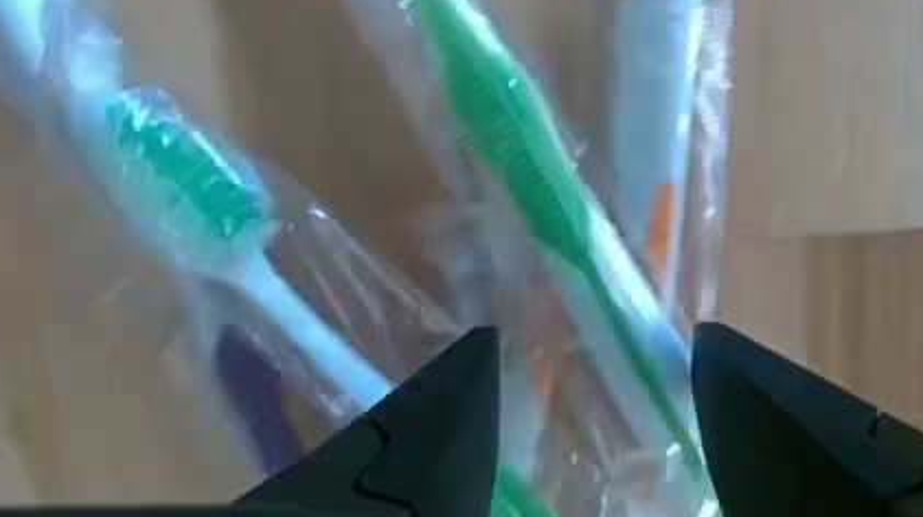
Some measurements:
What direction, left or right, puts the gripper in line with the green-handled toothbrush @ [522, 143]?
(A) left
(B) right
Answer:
A
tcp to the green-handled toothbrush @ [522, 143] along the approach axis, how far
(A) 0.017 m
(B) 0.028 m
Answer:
A
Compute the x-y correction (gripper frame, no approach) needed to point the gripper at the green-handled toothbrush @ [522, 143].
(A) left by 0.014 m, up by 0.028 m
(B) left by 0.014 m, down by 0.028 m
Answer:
A
